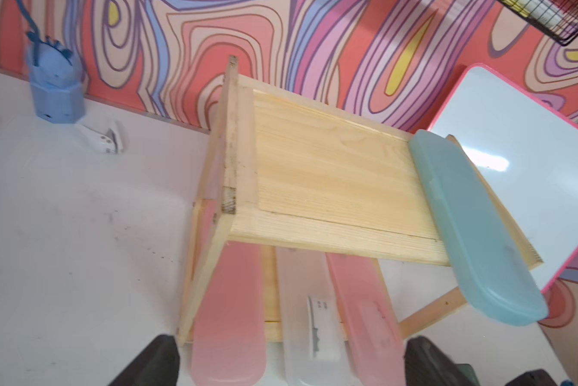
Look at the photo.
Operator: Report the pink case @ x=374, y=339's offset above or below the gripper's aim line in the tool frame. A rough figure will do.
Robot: 24 cm down.
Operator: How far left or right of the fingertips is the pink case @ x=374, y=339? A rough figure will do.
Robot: 10 cm right.
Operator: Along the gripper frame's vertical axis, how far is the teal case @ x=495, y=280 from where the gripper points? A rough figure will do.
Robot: 7 cm down.
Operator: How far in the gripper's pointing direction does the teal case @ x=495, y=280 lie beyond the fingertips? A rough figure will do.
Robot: 11 cm.
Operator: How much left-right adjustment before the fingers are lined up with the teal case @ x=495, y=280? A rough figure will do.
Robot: 16 cm right.
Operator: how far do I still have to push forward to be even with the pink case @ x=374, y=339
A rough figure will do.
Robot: 19 cm.
